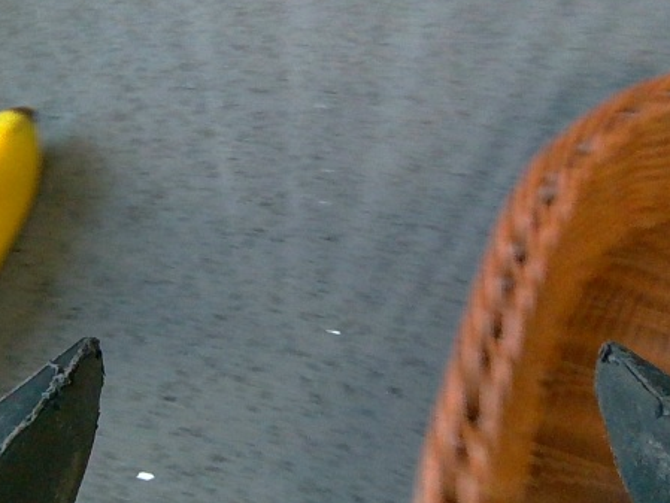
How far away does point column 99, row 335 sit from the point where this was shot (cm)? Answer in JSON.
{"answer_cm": 23.5}
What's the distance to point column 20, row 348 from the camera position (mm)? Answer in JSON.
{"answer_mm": 231}
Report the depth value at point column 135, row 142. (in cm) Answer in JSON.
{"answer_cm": 27.0}
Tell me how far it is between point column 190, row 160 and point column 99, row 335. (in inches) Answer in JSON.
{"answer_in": 3.4}
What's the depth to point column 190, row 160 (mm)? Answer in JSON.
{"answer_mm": 268}
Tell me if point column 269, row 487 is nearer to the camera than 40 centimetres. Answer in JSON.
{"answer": true}
